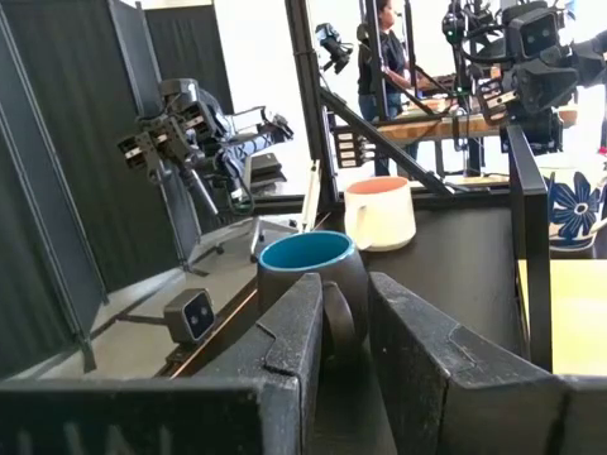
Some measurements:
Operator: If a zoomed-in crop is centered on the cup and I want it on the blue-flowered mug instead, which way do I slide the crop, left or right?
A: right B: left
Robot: A: right
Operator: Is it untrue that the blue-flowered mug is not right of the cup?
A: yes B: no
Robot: A: yes
